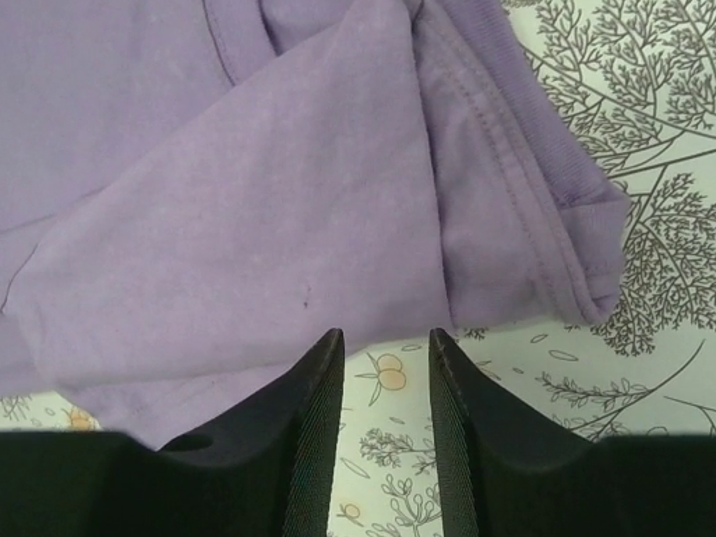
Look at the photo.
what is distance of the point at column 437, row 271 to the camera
About 16.5cm
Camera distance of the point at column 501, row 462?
About 5.9cm
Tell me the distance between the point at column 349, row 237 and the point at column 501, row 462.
About 11.6cm
